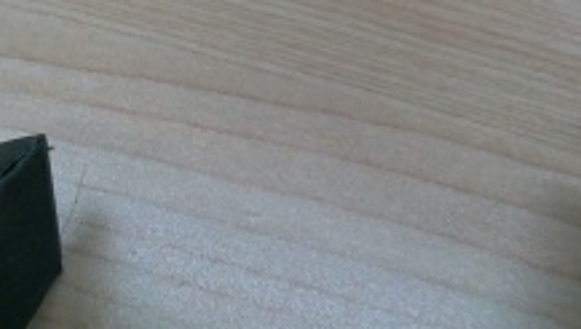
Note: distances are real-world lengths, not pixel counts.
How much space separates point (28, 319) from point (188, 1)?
6.9 cm

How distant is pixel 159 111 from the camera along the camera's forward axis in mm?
108

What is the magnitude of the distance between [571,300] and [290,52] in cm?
6.5

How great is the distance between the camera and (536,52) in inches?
4.49

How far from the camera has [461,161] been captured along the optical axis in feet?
0.343

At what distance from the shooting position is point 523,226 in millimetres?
100

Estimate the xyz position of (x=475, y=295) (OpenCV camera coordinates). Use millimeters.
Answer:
(30, 21, 95)

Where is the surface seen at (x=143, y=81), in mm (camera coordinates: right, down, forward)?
(-28, -16, 110)

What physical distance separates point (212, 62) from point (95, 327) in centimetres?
5.2

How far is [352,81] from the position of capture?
0.111 metres

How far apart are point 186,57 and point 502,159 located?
0.062 meters

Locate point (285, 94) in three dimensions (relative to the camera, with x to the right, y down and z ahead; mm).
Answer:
(-1, -13, 109)

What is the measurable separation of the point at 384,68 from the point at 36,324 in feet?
0.247

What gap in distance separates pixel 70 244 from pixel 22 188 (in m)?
0.027

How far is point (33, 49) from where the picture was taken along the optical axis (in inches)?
4.43

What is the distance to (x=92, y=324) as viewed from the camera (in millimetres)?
93

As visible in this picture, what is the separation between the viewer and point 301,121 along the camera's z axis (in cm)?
10.7

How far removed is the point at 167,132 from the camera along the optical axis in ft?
0.348
